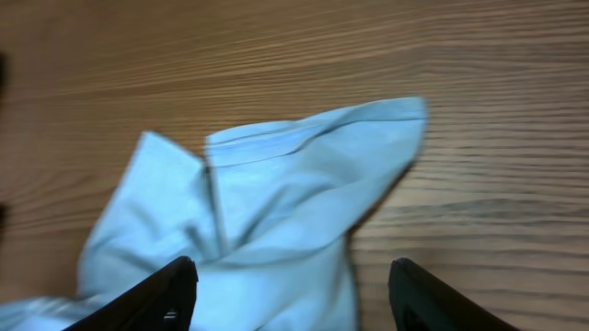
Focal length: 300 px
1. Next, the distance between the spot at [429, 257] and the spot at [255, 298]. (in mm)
about 103 mm
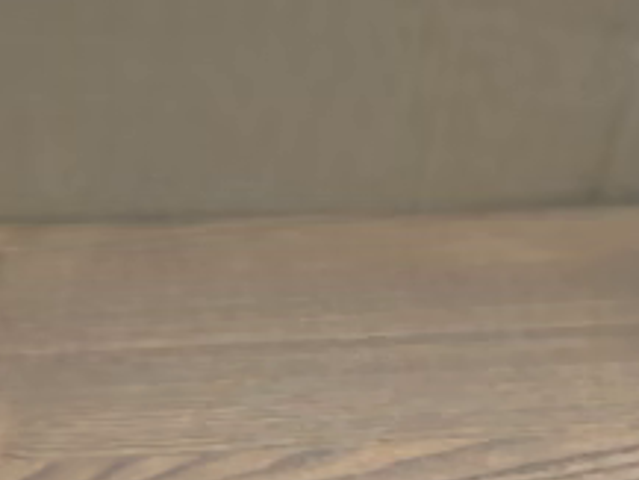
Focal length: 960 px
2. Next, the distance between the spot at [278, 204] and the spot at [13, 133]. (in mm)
about 176 mm
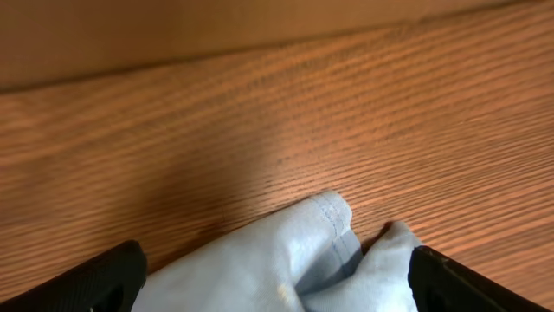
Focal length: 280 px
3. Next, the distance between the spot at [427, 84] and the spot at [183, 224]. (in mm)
about 192 mm
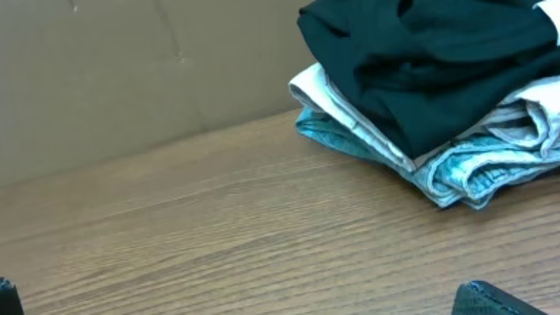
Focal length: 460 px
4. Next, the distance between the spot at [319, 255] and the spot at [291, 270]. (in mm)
about 25 mm
